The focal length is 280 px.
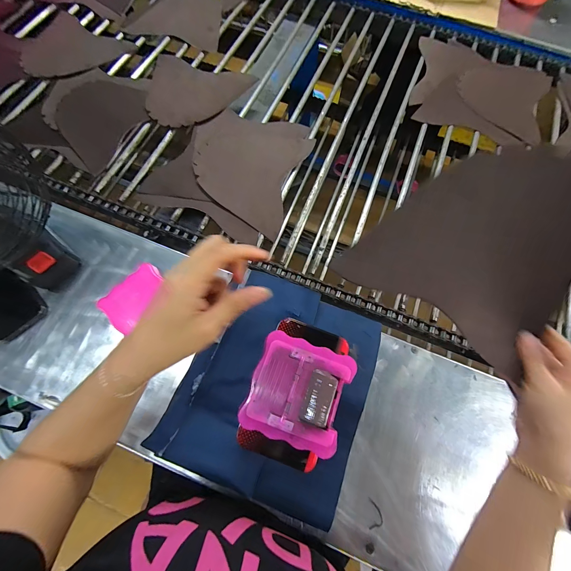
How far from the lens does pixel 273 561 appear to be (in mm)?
226

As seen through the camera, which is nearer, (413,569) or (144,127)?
(413,569)

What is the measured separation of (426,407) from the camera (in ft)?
1.396

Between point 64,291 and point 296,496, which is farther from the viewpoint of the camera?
point 64,291

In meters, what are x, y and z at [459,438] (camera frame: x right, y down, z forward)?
(0.256, 0.225, 0.410)

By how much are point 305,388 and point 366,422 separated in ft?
0.567

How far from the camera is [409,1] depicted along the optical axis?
0.746 meters

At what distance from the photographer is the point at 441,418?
1.372 feet

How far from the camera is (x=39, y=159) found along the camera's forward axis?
56.6cm

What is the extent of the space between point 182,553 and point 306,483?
0.216 m

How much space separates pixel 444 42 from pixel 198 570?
1116 millimetres

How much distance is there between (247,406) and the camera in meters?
0.296

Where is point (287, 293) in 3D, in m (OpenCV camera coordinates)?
(0.004, 0.013, 0.450)

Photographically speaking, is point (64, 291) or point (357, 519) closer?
point (357, 519)

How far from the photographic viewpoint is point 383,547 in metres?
0.366

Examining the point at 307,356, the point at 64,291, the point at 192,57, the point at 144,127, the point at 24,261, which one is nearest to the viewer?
the point at 307,356

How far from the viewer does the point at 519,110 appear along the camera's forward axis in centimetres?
64.1

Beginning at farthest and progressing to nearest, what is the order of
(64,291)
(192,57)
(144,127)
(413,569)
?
(192,57), (144,127), (64,291), (413,569)

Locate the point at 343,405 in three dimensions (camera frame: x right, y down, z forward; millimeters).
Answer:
(87, 181, 420)

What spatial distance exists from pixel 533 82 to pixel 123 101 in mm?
1005

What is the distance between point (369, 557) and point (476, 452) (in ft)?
0.677

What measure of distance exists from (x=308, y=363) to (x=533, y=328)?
9.99 inches

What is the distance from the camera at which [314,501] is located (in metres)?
0.373
